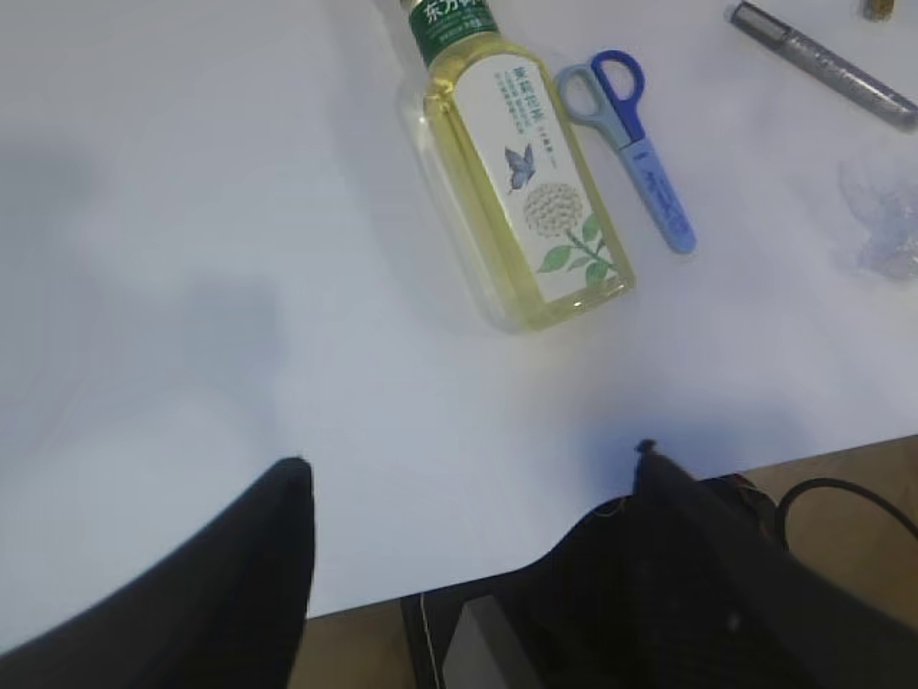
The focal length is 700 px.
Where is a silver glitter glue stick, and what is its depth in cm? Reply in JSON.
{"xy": [798, 49], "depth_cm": 41.2}
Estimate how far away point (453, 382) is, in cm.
37.7
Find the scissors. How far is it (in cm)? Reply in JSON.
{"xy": [617, 121], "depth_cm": 39.7}
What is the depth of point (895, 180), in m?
0.421
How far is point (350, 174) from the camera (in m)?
0.383
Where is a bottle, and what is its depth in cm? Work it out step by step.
Pixel: (518, 172)
Opposite edges: (447, 175), (568, 124)
Span in the image = sqrt((568 - 447)^2 + (175 - 124)^2) = 131 px
Real span ≈ 6.6 cm
Depth = focal length * real span / span in the image = 700 * 6.6 / 131 = 35.3 cm
